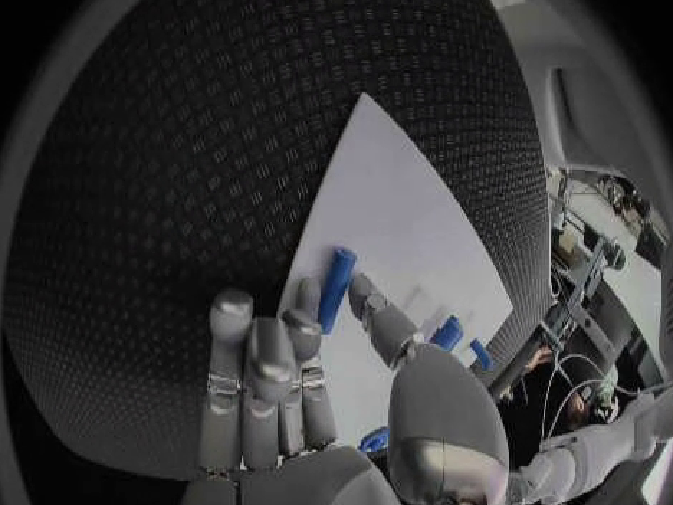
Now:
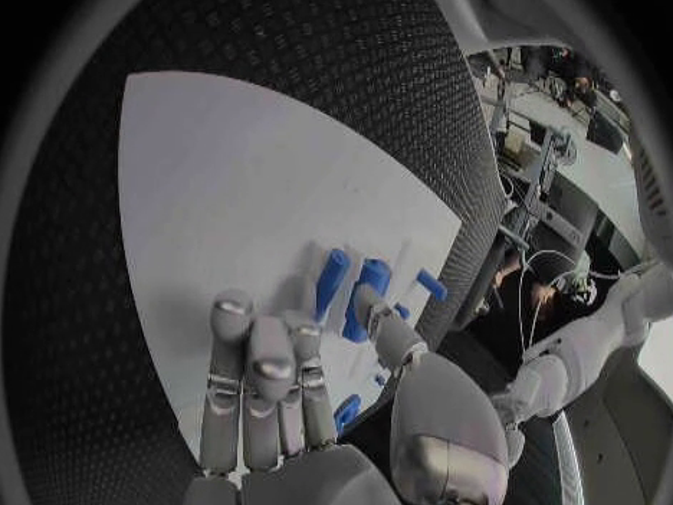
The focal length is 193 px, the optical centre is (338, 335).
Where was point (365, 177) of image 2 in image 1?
[465, 250]
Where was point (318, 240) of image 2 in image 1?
[425, 284]
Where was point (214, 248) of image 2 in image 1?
[366, 256]
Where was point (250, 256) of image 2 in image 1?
[384, 275]
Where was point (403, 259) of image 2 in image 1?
[468, 320]
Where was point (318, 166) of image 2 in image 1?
[443, 231]
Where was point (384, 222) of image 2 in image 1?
[466, 287]
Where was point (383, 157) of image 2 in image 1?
[479, 239]
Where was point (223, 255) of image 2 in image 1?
[369, 264]
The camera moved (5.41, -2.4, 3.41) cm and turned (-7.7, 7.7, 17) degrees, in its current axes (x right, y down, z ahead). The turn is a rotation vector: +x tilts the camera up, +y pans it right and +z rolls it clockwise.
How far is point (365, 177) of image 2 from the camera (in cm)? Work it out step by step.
In image 1: (465, 250)
Lens distortion: too large to triangulate
Estimated depth ≈ 12.3 cm
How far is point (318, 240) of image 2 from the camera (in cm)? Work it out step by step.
In image 1: (425, 284)
Lens distortion: too large to triangulate
Estimated depth ≈ 13.0 cm
